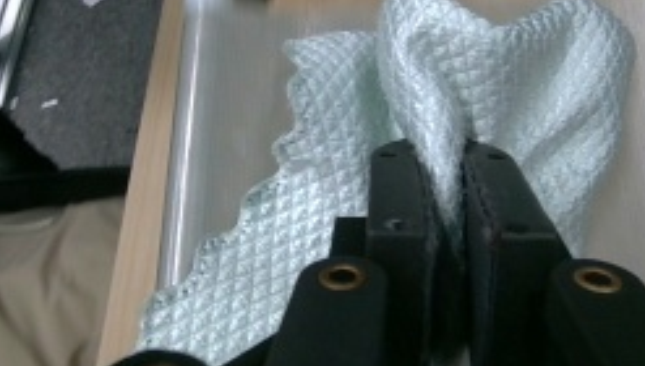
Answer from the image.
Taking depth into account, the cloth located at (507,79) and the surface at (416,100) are 0.030 meters apart.
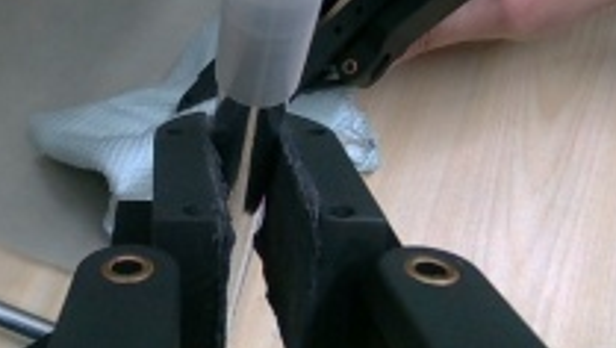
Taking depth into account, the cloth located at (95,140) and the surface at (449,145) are 0.158 meters apart.
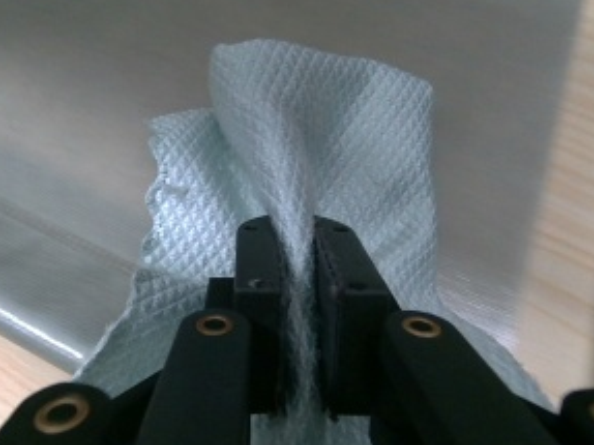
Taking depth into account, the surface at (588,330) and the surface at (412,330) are 0.125 meters apart.
